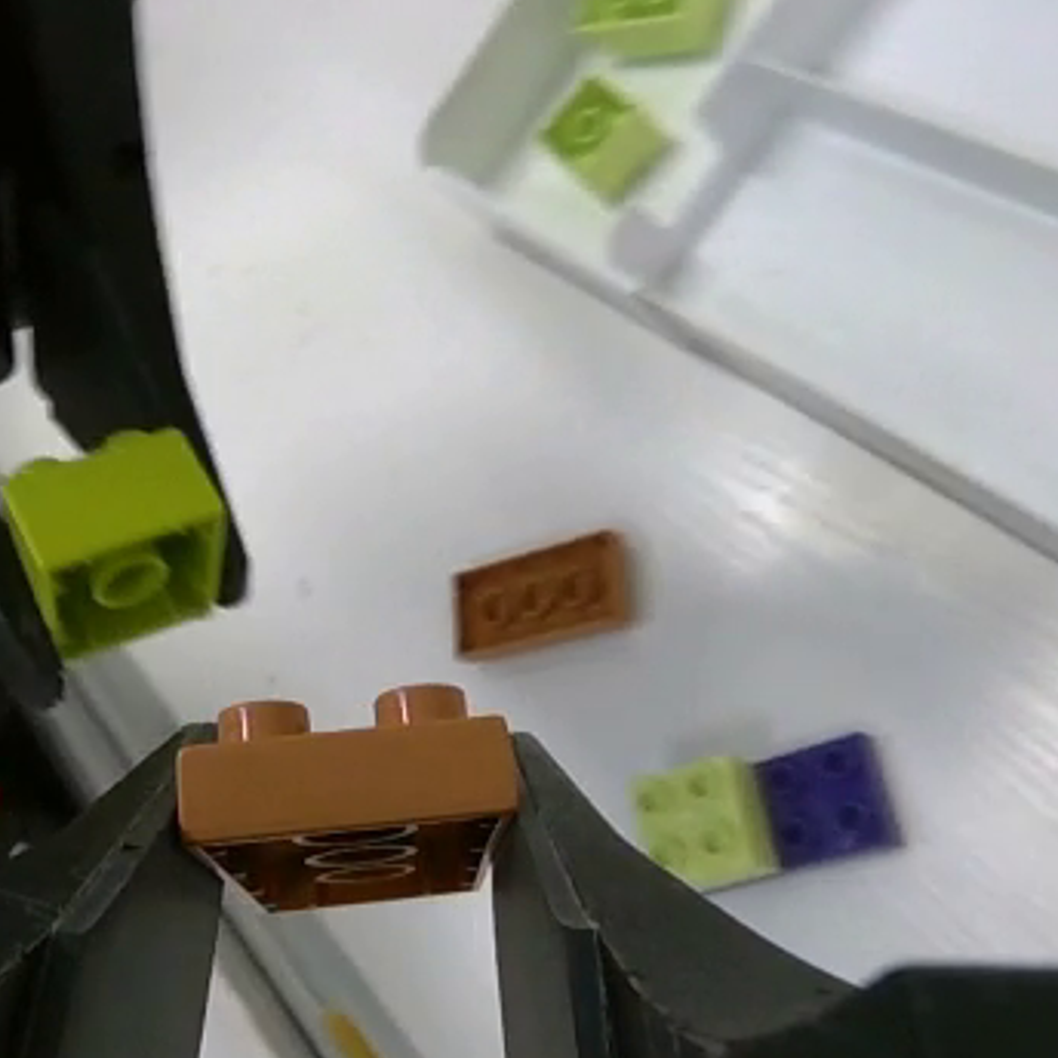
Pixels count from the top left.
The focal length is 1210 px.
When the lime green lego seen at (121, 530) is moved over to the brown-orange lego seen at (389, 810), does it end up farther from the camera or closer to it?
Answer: Closer
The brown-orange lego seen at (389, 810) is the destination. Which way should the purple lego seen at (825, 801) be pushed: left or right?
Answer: Left
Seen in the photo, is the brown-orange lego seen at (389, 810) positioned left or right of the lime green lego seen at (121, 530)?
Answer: Right
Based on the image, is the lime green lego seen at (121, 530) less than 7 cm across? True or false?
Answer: True
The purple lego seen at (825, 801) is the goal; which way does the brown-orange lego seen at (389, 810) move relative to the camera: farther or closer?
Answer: Farther
